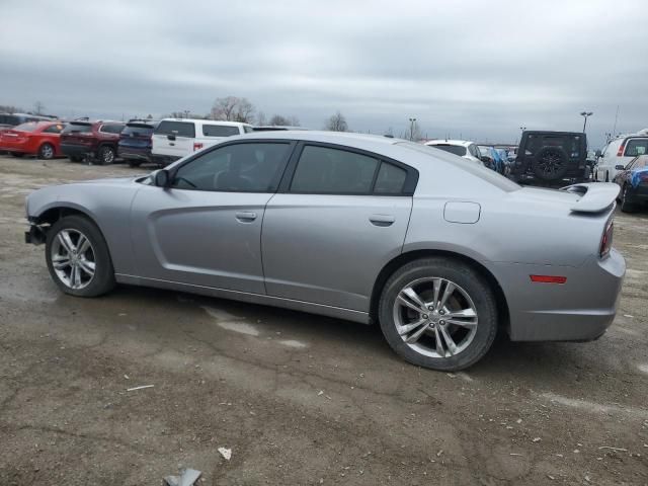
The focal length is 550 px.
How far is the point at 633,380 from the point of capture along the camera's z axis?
3.67 metres

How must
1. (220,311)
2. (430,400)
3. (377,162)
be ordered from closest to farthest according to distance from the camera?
(430,400), (377,162), (220,311)

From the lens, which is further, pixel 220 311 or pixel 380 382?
pixel 220 311

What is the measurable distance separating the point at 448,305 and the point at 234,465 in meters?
1.70

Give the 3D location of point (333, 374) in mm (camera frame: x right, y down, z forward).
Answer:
(61, 836, 3521)

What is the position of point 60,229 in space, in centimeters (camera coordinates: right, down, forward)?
(-223, -12, 466)

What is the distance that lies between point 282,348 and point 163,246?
1.26 meters

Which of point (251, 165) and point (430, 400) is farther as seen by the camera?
point (251, 165)

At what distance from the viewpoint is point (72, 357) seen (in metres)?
3.53

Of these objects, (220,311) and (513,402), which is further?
(220,311)

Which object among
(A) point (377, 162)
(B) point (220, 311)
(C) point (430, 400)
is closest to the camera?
(C) point (430, 400)

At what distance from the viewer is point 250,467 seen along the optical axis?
8.26ft

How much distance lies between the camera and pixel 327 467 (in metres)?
2.55

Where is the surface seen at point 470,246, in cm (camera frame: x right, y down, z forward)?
(90, 2, 339)

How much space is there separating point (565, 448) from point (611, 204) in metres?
1.57

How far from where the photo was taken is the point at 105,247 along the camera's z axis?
4488mm

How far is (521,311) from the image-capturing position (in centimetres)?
338

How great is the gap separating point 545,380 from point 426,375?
0.79m

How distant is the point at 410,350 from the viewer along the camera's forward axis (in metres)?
3.65

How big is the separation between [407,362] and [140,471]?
6.16ft

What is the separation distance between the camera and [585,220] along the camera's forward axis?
3.30m

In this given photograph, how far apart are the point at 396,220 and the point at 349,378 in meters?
1.05

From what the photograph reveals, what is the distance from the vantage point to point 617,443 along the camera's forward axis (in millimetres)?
2881
